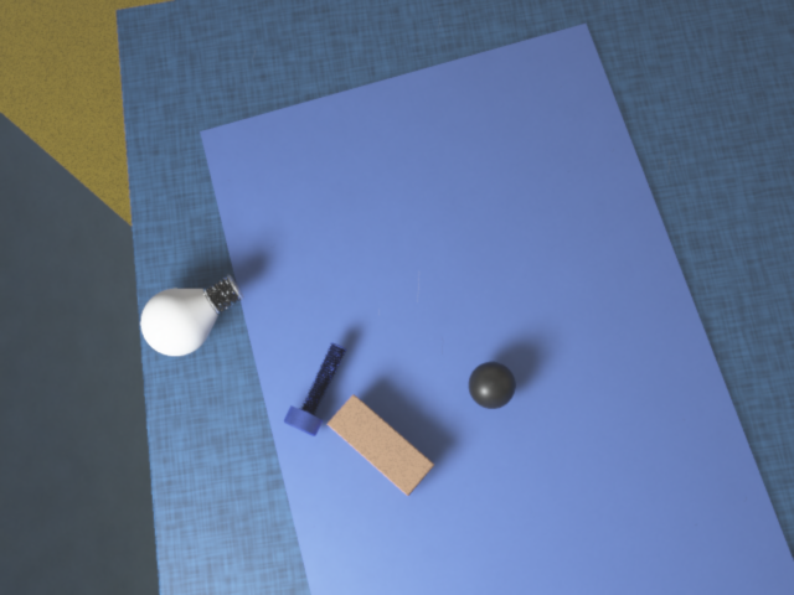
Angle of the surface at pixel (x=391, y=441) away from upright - 90°
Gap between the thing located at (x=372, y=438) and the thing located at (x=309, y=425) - 0.7 centimeters
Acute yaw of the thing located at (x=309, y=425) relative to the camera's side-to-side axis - 65°
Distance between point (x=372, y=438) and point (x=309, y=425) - 5.4 centimeters
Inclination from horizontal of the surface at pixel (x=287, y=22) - 0°
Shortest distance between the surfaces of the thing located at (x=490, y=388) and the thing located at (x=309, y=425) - 10.8 centimeters
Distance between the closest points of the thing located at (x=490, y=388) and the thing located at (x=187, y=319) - 20.6 centimeters
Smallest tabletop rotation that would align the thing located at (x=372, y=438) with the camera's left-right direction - 41°
